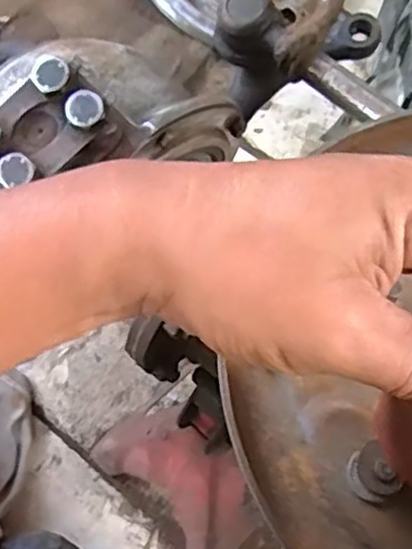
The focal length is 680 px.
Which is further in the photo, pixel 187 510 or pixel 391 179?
pixel 187 510

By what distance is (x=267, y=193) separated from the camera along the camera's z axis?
0.186 meters

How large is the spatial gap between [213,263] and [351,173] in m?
0.045

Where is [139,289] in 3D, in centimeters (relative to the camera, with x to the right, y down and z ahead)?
(-1.9, 0.4, 19.3)

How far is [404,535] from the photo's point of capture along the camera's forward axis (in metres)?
0.298

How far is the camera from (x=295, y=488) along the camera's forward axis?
315mm

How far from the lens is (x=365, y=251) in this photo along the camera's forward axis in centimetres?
18.3

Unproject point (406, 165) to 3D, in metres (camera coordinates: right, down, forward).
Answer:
(0.056, -0.030, 0.190)

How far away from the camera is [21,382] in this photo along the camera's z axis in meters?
0.668

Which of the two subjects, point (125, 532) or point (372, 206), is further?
point (125, 532)

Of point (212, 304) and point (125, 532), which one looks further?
point (125, 532)

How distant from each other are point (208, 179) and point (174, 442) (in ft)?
1.305

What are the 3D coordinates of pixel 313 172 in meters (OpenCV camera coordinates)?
(0.029, -0.028, 0.188)

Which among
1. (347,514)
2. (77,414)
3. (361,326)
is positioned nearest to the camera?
(361,326)

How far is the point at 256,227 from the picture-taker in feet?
0.601

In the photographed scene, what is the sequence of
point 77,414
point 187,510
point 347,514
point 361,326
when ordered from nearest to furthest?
point 361,326 → point 347,514 → point 187,510 → point 77,414

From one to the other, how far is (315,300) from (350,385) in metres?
0.150

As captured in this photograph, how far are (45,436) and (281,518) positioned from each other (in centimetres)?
40.9

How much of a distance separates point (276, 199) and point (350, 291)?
0.032m

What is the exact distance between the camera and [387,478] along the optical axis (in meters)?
0.290

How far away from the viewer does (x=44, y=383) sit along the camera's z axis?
0.687 metres

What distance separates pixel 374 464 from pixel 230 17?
0.308 m

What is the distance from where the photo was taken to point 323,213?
0.183 m
